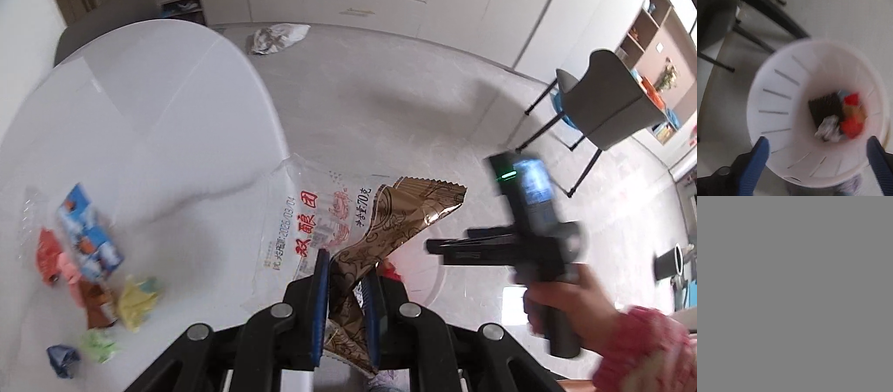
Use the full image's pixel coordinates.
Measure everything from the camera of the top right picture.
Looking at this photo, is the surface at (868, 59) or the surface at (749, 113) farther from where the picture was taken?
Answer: the surface at (868, 59)
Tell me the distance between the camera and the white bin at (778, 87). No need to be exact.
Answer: 369 mm
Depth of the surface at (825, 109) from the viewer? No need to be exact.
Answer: 450 mm
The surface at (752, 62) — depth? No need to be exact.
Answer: 1052 mm
